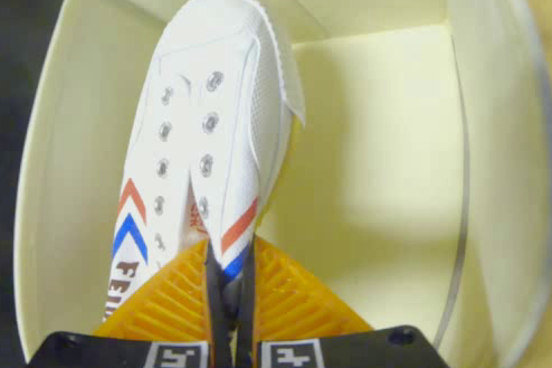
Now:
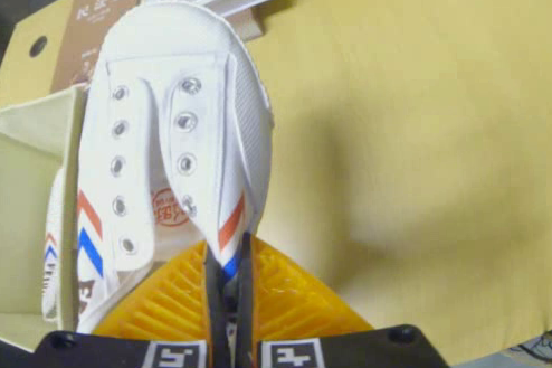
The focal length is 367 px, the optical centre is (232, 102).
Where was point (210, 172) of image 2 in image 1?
moved
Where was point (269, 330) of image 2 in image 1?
on the gripper
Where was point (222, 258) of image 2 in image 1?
on the gripper
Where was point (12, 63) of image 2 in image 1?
out of view
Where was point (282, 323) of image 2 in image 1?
on the gripper
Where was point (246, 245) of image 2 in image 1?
on the gripper
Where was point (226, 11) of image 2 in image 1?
out of view
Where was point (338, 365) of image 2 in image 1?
on the gripper
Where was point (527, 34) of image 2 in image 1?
out of view
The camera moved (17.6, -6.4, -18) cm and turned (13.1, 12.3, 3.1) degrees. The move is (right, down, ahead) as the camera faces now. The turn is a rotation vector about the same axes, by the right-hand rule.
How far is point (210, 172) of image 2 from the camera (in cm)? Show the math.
Same point in image 1: it moved, so can't triangulate
Depth ≈ 13.2 cm
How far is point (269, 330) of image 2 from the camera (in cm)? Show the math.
Same point in image 1: it moves with the camera, so can't triangulate
Depth ≈ 8.0 cm
